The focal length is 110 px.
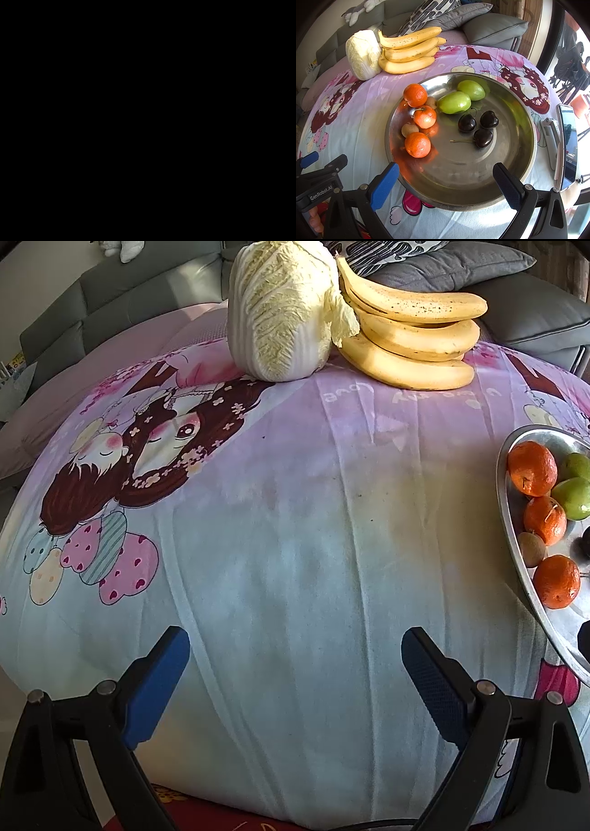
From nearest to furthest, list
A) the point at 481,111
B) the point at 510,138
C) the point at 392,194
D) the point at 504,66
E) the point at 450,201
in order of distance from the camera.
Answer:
the point at 450,201
the point at 392,194
the point at 510,138
the point at 481,111
the point at 504,66

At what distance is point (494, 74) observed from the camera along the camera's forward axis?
241 mm

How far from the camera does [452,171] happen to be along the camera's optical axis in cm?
15.0

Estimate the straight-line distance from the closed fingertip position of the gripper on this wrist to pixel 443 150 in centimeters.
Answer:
3.7

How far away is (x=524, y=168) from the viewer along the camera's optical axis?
0.116 m

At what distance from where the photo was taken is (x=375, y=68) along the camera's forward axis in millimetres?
257

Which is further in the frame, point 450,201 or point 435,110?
point 435,110

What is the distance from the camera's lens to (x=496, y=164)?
0.312 ft

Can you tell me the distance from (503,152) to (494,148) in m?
0.016

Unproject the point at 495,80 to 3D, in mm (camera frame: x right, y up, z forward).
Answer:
(99, 97, 192)

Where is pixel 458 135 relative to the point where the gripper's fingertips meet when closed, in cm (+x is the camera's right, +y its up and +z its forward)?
(1.9, 2.7, 4.8)

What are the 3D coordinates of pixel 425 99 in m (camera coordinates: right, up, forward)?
(-0.031, 0.048, 0.171)

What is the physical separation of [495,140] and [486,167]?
0.047m

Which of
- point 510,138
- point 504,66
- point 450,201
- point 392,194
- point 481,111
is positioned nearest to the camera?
point 450,201

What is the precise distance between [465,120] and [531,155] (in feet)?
0.367

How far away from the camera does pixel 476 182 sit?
0.140 m

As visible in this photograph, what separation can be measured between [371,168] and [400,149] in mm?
70

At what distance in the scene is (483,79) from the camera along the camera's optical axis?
19.8 centimetres

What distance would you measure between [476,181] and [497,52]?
43.3 centimetres

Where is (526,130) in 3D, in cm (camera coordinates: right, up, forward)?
(13.2, -0.1, 15.0)

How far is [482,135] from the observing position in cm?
15.3

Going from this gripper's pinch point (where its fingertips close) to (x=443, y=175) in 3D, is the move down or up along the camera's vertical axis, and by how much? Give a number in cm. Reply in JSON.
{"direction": "down", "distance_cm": 2.7}

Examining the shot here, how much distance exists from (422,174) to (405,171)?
0.082ft

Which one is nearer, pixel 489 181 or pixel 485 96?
pixel 489 181

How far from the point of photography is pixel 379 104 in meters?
0.220

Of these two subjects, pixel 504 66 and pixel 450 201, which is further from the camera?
pixel 504 66

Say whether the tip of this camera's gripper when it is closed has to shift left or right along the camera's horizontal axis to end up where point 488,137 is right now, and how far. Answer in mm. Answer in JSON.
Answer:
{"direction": "right", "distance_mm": 61}
